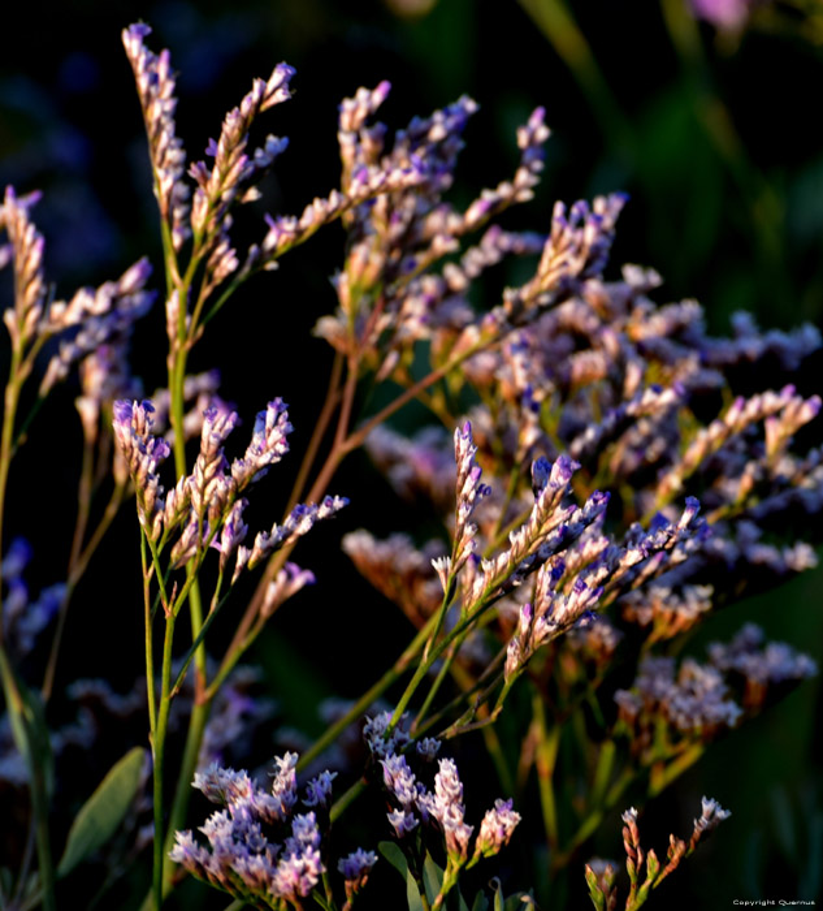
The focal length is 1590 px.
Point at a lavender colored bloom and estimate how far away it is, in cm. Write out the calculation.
Pixel: (161, 130)
Endpoints: (141, 24), (180, 247)
Span in the image = sqrt((180 - 141)**2 + (247 - 24)**2) = 226 px
Physical span ~ 4.3 cm
Distance = focal length * physical span / span in the image = 1590 * 4.3 / 226 = 30.3 cm
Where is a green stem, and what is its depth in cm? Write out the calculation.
Pixel: (160, 758)
Endpoints: (155, 909), (170, 614)
Span in the image = sqrt((170 - 155)**2 + (909 - 614)**2) = 295 px
Physical span ~ 4.9 cm
Distance = focal length * physical span / span in the image = 1590 * 4.9 / 295 = 26.4 cm
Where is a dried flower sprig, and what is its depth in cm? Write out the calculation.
Pixel: (436, 806)
Endpoints: (368, 720), (480, 858)
Span in the image = sqrt((480 - 368)**2 + (858 - 720)**2) = 178 px
Physical span ~ 2.9 cm
Distance = focal length * physical span / span in the image = 1590 * 2.9 / 178 = 25.9 cm
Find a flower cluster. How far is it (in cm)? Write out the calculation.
Pixel: (213, 489)
Endpoints: (115, 427), (310, 575)
Span in the image = sqrt((310 - 115)**2 + (575 - 427)**2) = 245 px
Physical span ~ 4.0 cm
Distance = focal length * physical span / span in the image = 1590 * 4.0 / 245 = 26.0 cm
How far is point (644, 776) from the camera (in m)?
0.368
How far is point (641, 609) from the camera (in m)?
0.348
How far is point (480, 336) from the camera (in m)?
0.347
